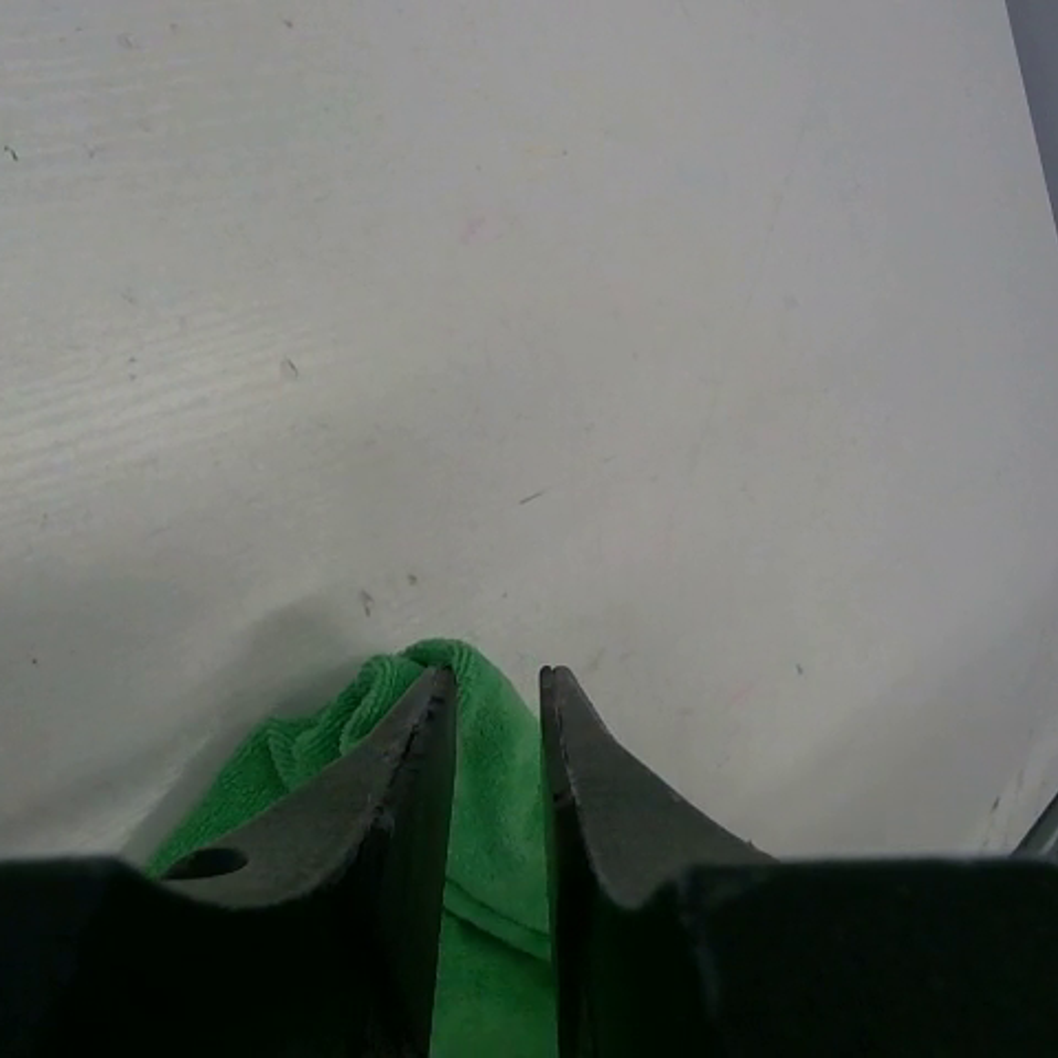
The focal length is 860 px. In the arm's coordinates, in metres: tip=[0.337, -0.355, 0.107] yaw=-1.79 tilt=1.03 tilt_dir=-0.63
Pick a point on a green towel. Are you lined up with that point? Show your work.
Green towel: at (497, 975)
Going straight down, the gripper lands at: (312, 647)
Error right in the image: about 0.053 m
Error up in the image: about -0.096 m
Image right, in the arm's axes = (cos(yaw), sin(yaw)) = (cos(-1.79), sin(-1.79)) = (-0.217, -0.976)
Image up, in the arm's axes = (-sin(yaw), cos(yaw)) = (0.976, -0.217)
Move = error right * image right + error up * image up = 0.053 * (-0.217, -0.976) + (-0.096) * (0.976, -0.217) = (-0.105, -0.031) m
Goal = tip + move = (0.337, -0.355) + (-0.105, -0.031) = (0.232, -0.386) m
Length of the move = sqrt((-0.105)^2 + (-0.031)^2) = 0.109 m
Lined up (within 0.02 m)? 0.109 >= 0.02, so no
